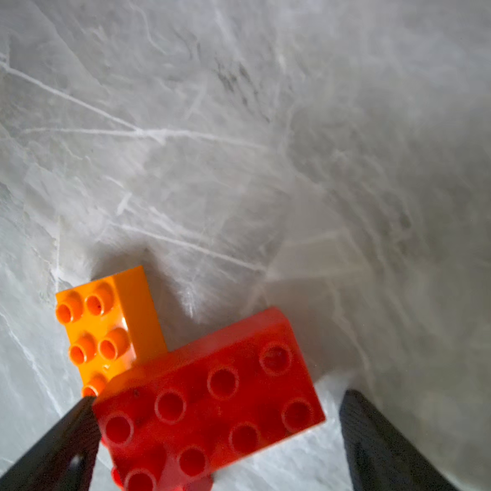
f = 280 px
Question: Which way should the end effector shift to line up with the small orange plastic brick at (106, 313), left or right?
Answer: left

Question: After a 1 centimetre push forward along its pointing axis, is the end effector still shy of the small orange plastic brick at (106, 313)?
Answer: yep

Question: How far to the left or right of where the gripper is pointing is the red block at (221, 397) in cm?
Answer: right: 0.2

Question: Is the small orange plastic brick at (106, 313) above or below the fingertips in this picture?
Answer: above

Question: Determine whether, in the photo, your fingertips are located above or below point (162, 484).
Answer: above

